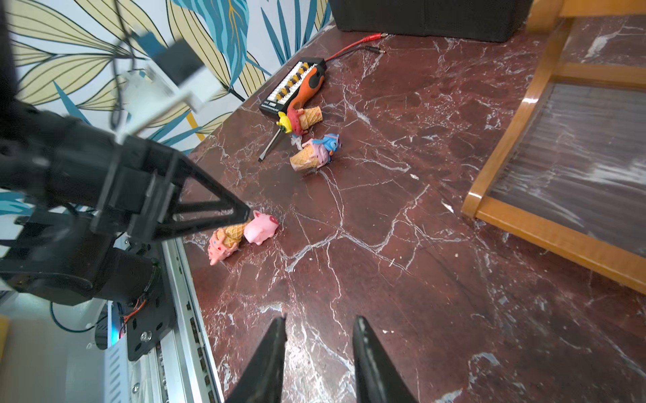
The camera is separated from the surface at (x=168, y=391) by 0.262 metres.
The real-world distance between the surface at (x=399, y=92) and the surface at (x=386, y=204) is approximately 0.179 metres.
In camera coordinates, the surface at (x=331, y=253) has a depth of 0.264 metres.
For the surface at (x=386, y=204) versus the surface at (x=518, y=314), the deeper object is the surface at (x=386, y=204).
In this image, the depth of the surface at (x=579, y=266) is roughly 0.176 metres.
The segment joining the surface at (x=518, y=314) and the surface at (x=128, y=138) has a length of 0.309 metres.
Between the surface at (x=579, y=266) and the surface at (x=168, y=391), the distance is 0.418 metres.
